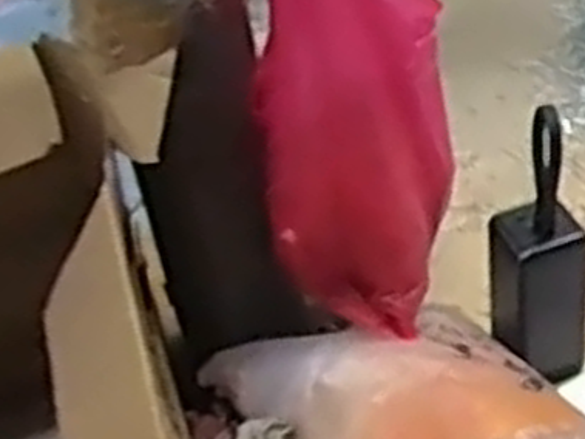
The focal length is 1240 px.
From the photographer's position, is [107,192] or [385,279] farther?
[385,279]

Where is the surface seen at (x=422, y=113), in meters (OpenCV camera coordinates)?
(0.076, -0.062, 0.724)

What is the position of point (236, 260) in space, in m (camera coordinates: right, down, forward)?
(-0.035, 0.026, 0.826)

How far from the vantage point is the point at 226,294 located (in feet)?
2.75

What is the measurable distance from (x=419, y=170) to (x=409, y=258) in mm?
52

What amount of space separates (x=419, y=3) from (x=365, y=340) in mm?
202

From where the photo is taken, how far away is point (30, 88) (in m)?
0.75

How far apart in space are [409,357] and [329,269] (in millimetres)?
70

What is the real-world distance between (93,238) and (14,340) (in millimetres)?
211

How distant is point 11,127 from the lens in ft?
2.54

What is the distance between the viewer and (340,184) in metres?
0.70

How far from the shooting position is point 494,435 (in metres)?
0.66

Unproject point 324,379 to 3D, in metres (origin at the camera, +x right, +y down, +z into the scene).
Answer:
(0.020, 0.095, 0.746)

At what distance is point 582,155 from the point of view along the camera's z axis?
40.07 inches

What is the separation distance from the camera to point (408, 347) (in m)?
0.73

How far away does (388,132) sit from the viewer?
0.71 meters

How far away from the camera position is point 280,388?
0.76 m

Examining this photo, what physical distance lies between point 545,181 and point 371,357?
0.15m

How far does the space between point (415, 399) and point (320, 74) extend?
7.54 inches
